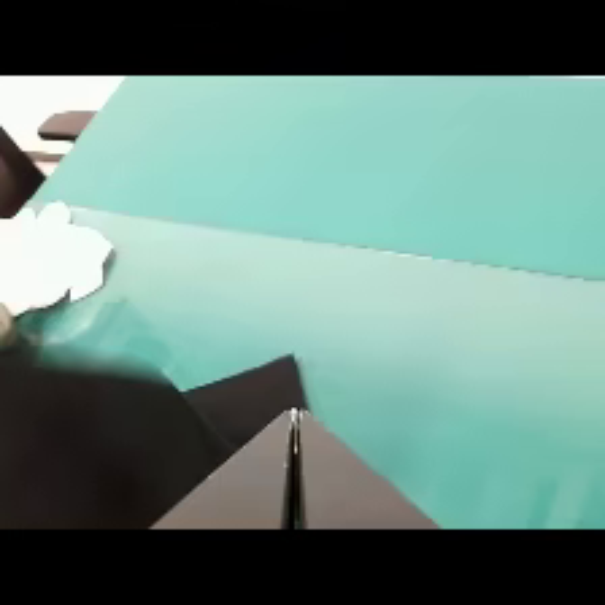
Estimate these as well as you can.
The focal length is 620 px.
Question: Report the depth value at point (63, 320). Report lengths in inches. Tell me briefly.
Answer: Around 33.0 in.

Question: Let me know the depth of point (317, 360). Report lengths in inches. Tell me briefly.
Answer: Its depth is about 26.1 in.

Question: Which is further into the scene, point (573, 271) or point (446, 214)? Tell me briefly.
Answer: I think point (446, 214).

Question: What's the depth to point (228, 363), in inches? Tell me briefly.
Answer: I'd estimate 27.6 in.

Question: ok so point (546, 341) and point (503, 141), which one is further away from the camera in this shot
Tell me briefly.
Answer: Point (503, 141) is deeper.

